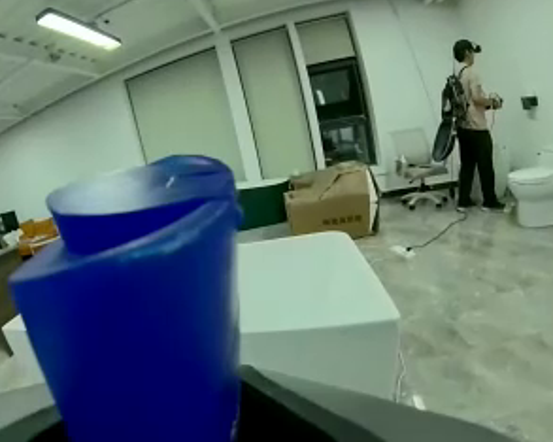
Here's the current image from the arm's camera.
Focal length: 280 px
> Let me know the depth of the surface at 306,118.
The surface at 306,118 sits 3.95 meters from the camera.
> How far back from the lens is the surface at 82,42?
The camera depth at the surface at 82,42 is 2.69 meters.
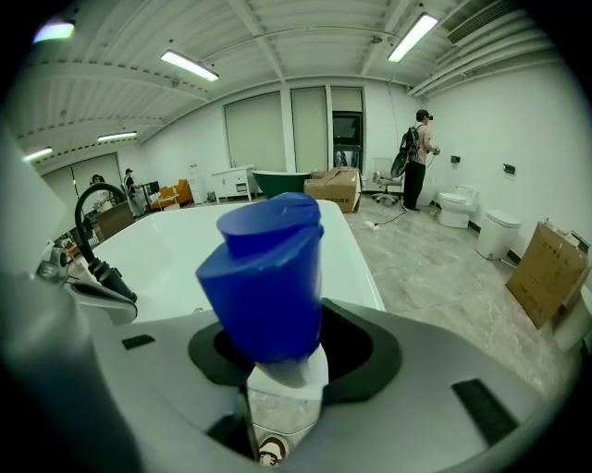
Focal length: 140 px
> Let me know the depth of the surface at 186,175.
The surface at 186,175 sits 3.51 meters from the camera.
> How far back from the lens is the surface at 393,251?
The camera depth at the surface at 393,251 is 1.14 meters.
